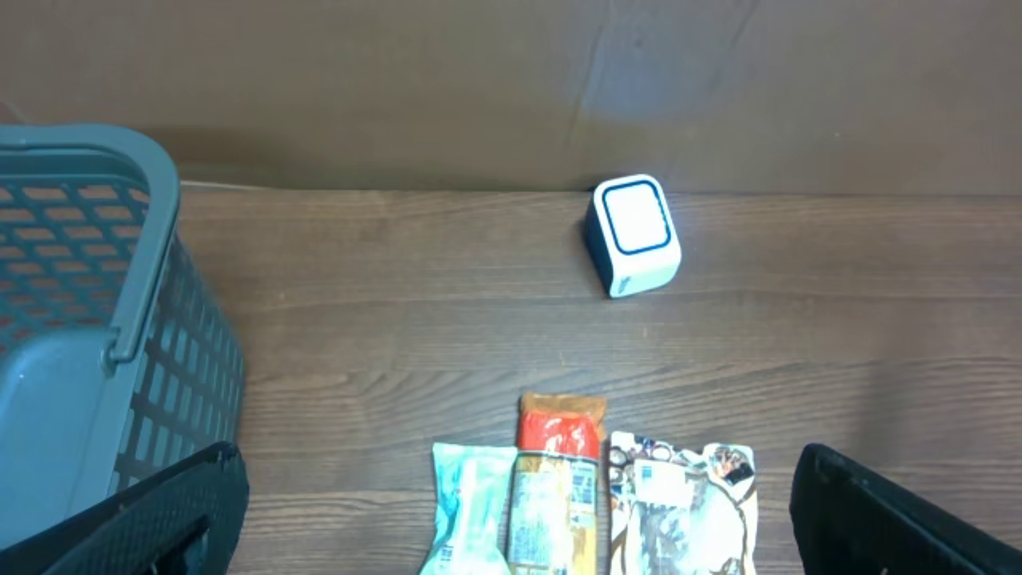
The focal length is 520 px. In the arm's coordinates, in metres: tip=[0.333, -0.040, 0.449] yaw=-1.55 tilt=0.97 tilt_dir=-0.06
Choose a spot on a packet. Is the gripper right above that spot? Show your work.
Packet: at (551, 534)
Where the gripper would land: (456, 558)
Error right in the picture ≈ 0.086 m
Error up in the picture ≈ 0.020 m
Picture right, in the arm's axes = (cos(yaw), sin(yaw)) = (cos(-1.55), sin(-1.55)) = (0.021, -1.000)
Picture up, in the arm's axes = (-sin(yaw), cos(yaw)) = (1.000, 0.021)
Move = error right × picture right + error up × picture up = 0.086 × (0.021, -1.000) + 0.020 × (1.000, 0.021) = (0.022, -0.086) m
Target = tip + move = (0.333, -0.040) + (0.022, -0.086) = (0.355, -0.126) m
Distance to move = √(0.022² + (-0.086)²) = 0.089 m
Lined up (within 0.02 m)? 0.089 ≥ 0.02, so no
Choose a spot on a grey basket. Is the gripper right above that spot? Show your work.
Grey basket: at (122, 368)
Where the gripper would land: (456, 558)
Error right in the picture ≈ -0.204 m
Error up in the picture ≈ 0.087 m
Picture right, in the arm's axes = (cos(yaw), sin(yaw)) = (cos(-1.55), sin(-1.55)) = (0.021, -1.000)
Picture up, in the arm's axes = (-sin(yaw), cos(yaw)) = (1.000, 0.021)
Move = error right × picture right + error up × picture up = -0.204 × (0.021, -1.000) + 0.087 × (1.000, 0.021) = (0.083, 0.206) m
Target = tip + move = (0.333, -0.040) + (0.083, 0.206) = (0.416, 0.166) m
Distance to move = √(0.083² + 0.206²) = 0.222 m
Lined up (within 0.02 m)? 0.222 ≥ 0.02, so no
